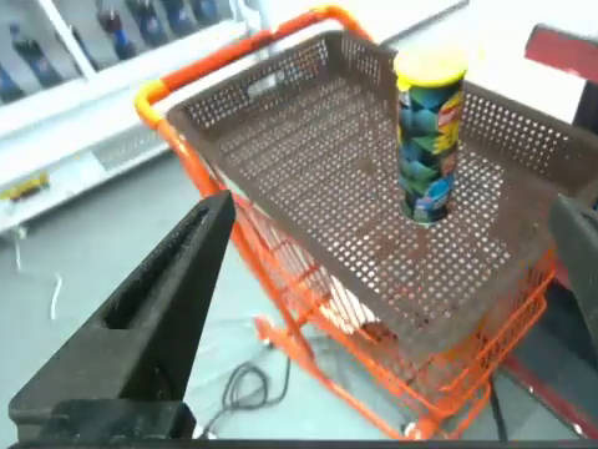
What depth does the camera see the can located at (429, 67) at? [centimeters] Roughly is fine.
38

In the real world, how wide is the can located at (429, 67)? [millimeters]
62

